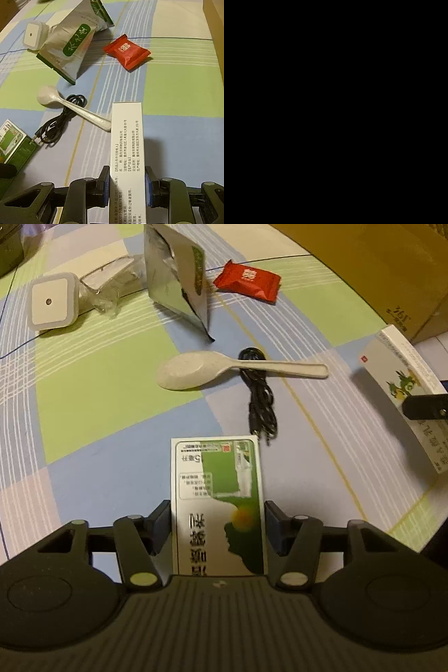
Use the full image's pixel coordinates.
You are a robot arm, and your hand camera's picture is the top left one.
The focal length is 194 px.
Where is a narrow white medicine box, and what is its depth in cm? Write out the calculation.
Pixel: (127, 147)
Opposite edges: (110, 163), (144, 163)
Apparent span = 144 - 110 = 34 px
Real span ≈ 2.4 cm
Distance = focal length * real span / apparent span = 194 * 2.4 / 34 = 13.7 cm
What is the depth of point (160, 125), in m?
0.237
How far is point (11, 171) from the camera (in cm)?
20.3
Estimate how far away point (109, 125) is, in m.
0.241
